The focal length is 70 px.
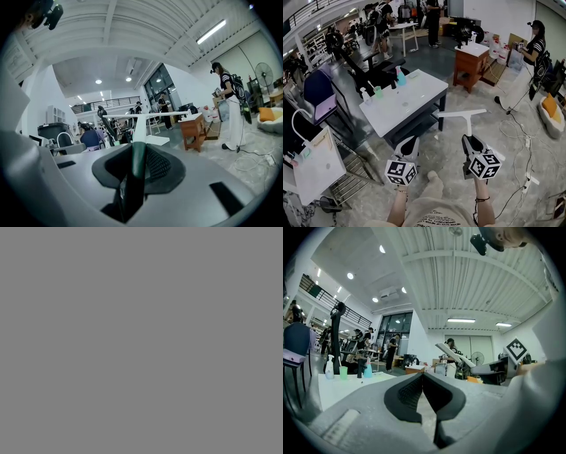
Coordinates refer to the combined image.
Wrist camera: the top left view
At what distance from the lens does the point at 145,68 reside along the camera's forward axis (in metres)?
5.26

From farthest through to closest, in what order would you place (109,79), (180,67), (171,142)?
(109,79)
(180,67)
(171,142)

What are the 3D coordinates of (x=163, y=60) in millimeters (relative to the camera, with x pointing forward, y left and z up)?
(1807, -763, 1670)

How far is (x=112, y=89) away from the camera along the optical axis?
6.47 metres

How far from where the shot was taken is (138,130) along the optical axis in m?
0.11

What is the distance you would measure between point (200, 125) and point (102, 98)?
24.533 ft

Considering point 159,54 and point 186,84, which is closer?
point 159,54

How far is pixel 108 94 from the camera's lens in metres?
6.53

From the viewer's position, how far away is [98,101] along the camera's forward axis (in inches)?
231.74

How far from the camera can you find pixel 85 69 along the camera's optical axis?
378.4cm

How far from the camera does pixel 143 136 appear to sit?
105 millimetres

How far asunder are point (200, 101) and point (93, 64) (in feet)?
23.71

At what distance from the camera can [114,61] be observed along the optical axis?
14.038ft

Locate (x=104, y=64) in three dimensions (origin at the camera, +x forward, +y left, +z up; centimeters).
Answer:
(418.8, 278.7, 365.9)

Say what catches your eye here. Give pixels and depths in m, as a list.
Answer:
- green grip [136,165]: 0.073 m

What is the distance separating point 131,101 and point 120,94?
1495mm

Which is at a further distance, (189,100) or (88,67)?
(88,67)

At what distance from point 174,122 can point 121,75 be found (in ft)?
20.08
